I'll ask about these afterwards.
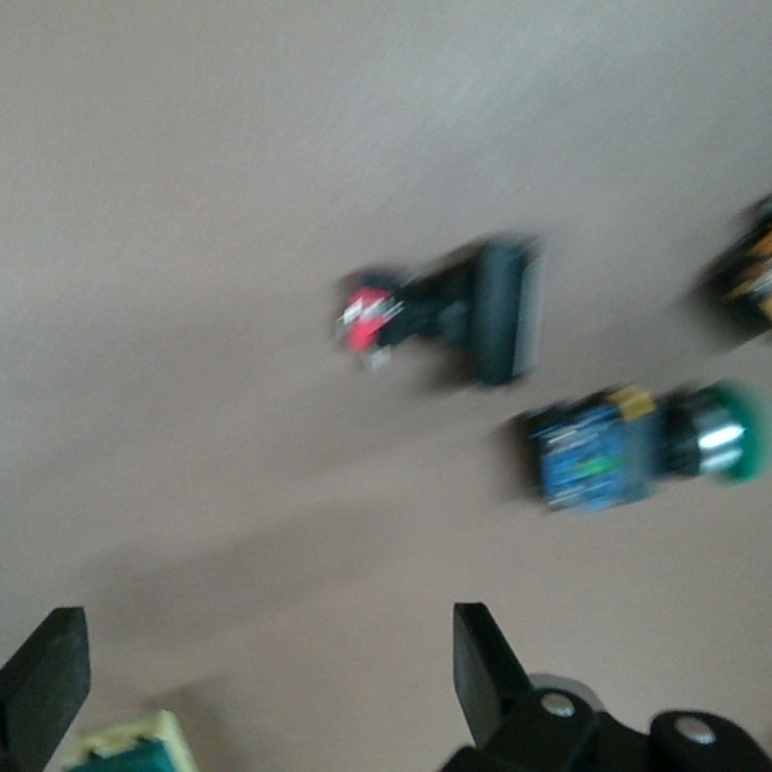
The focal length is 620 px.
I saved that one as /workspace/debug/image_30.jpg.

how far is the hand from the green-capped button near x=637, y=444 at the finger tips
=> 143 mm
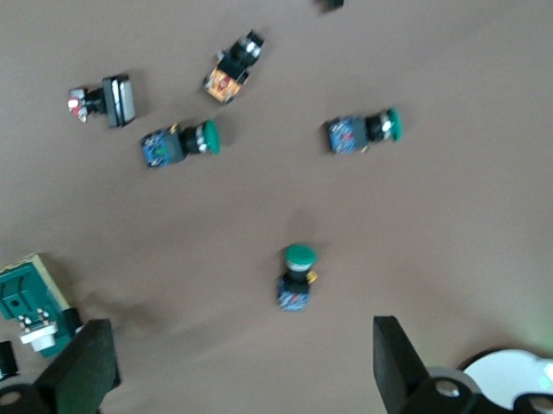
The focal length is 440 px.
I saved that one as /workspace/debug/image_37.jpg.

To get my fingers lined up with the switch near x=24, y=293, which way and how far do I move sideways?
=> left: 258 mm
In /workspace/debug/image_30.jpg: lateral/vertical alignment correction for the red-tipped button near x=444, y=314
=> right: 56 mm, up: 79 mm
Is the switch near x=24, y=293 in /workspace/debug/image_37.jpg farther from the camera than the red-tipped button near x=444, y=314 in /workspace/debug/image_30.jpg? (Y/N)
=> Y
